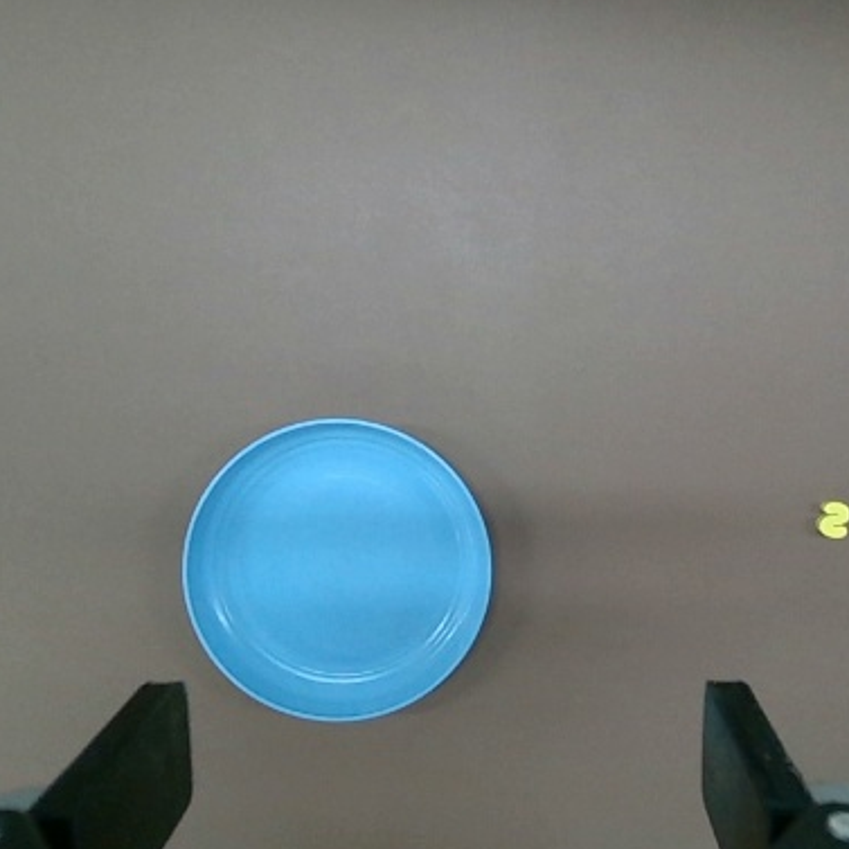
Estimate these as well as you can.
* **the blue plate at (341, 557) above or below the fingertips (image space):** above
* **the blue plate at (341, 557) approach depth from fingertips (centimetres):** 41.0
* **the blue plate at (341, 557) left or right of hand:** left
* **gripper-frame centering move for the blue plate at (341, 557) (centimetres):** 9.9 left; 9.9 down
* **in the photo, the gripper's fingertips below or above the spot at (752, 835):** above
